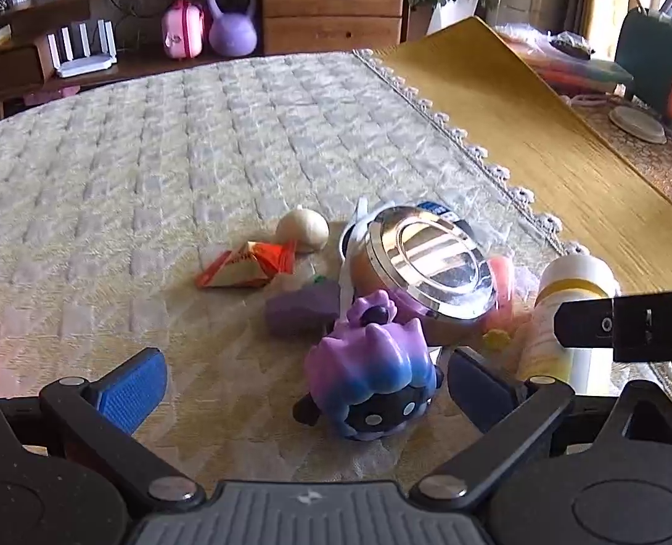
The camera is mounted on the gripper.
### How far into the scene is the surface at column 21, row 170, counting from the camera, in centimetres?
34.4 centimetres.

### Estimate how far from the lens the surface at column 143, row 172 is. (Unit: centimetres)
34.3 centimetres.

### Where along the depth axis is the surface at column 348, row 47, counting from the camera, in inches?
60.1 inches.

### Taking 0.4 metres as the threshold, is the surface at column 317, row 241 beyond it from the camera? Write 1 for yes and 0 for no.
0

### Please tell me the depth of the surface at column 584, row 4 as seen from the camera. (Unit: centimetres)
126.1 centimetres.

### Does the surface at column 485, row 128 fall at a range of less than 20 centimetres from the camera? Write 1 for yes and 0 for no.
0

